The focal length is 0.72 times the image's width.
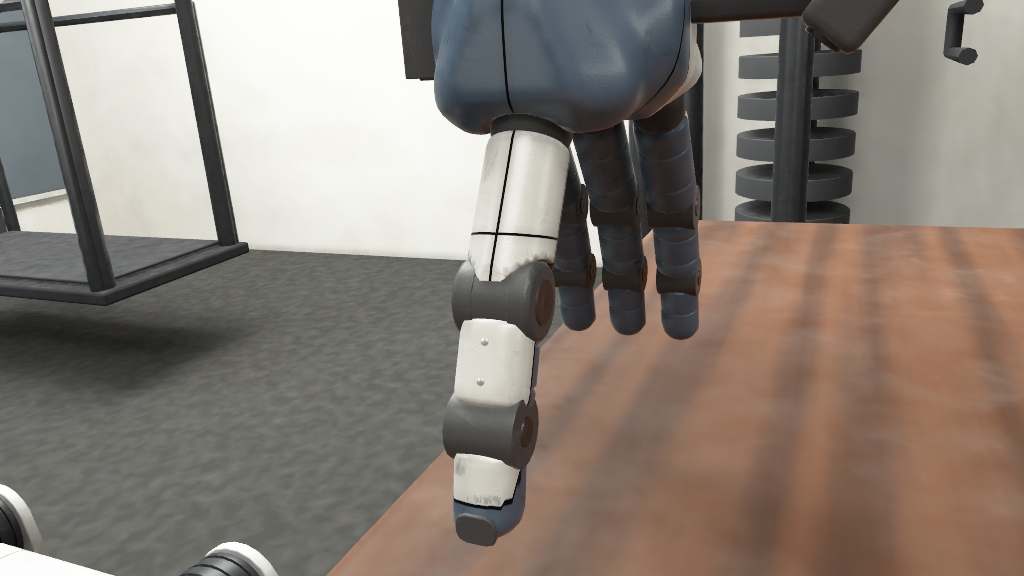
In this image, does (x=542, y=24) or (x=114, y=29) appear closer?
(x=542, y=24)

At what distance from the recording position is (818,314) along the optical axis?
1.650ft

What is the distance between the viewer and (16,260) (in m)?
2.520

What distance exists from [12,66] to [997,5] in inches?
172.82

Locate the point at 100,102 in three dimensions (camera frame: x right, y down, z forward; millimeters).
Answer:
(-2253, -1015, 4097)

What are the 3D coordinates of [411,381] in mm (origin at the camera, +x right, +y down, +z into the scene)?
(-300, 279, 2237)

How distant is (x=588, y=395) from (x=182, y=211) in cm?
416.4

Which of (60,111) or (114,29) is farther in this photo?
(114,29)

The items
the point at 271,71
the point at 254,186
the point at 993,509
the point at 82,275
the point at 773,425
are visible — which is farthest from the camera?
the point at 254,186

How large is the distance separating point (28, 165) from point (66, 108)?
2382 mm

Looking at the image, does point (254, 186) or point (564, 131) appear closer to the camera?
point (564, 131)

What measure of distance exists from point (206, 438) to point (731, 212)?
2.072 m

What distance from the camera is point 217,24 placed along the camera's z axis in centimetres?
364.4

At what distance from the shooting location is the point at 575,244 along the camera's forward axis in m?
0.312

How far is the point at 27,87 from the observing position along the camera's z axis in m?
3.926

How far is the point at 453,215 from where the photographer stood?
11.354 ft

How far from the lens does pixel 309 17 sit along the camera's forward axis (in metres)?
3.436

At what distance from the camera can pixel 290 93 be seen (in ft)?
11.819

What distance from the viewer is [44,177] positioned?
4.040 meters

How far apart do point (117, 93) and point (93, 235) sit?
2322 millimetres

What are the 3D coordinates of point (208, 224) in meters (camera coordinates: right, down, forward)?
(-1.648, -0.345, 4.063)

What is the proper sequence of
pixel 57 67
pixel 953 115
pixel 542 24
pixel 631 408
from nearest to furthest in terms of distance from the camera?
1. pixel 542 24
2. pixel 631 408
3. pixel 57 67
4. pixel 953 115

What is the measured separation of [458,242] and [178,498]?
1986 millimetres
